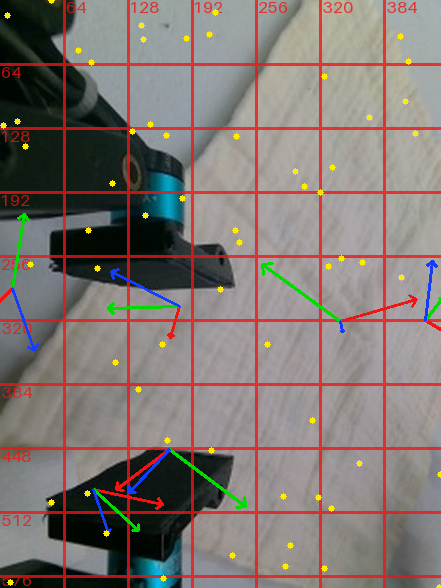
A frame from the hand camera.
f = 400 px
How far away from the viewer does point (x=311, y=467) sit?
It's 22.5 centimeters away.
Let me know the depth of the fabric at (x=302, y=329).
21.4 centimeters, roughly.
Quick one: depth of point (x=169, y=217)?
It's about 8.0 centimeters away.
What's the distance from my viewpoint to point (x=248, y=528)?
Around 19.4 centimeters.
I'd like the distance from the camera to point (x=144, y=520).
Around 6.8 centimeters.
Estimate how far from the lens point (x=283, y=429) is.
20.8 centimeters or so.
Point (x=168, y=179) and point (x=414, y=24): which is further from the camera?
My answer is point (x=414, y=24).
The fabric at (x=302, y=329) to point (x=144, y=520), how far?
Roughly 15.9 centimeters.
